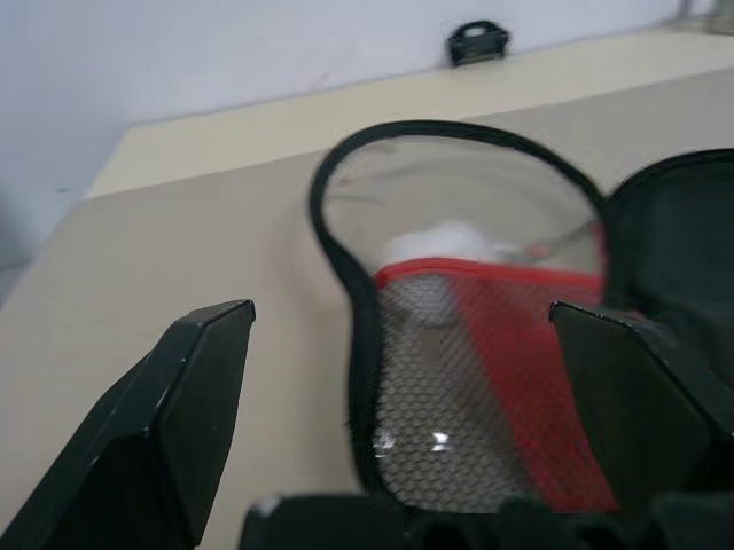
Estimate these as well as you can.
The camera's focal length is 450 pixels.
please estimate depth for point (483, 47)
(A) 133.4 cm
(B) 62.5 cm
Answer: (B) 62.5 cm
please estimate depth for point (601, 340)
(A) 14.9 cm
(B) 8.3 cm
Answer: (B) 8.3 cm
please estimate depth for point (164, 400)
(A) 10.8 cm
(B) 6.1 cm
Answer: (B) 6.1 cm
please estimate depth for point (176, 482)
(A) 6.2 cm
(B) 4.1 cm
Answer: (A) 6.2 cm
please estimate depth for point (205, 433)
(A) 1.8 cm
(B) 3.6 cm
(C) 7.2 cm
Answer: (C) 7.2 cm
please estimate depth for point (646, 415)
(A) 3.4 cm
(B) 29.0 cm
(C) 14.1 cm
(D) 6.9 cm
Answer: (D) 6.9 cm
